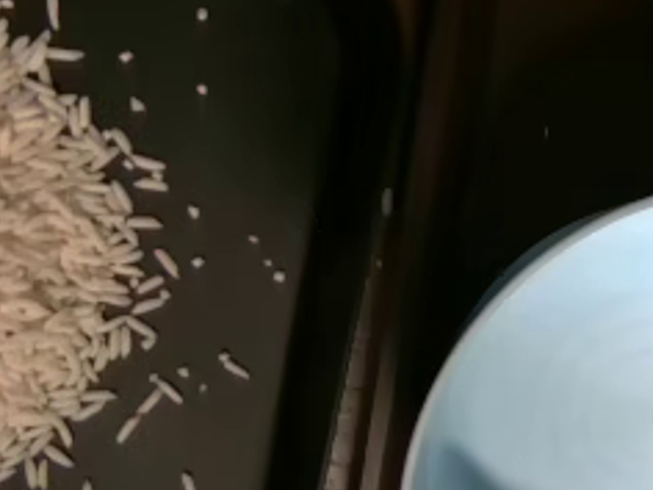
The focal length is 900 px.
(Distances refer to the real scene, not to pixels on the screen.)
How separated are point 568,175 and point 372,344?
0.056m

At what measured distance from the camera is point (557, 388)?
0.196 m

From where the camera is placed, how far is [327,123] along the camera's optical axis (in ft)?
0.614

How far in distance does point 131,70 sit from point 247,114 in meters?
0.023

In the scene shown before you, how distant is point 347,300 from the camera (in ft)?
0.639

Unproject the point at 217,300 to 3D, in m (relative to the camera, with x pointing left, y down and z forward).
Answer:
(0.021, 0.011, 0.195)

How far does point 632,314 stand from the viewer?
19.1 cm

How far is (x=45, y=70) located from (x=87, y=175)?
21 mm

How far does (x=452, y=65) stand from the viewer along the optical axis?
0.184 metres

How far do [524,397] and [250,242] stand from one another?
2.68 inches

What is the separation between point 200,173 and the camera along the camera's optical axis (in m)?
0.190

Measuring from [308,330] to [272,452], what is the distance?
0.029m

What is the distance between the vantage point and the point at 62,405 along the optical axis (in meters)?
0.199

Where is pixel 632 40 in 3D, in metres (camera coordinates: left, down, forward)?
(-0.065, -0.044, 0.182)

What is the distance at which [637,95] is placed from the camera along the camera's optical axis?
18.5cm

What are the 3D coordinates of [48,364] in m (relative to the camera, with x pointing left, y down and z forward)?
(0.054, 0.024, 0.195)

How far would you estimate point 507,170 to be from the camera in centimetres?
18.8

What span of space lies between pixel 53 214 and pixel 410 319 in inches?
2.90
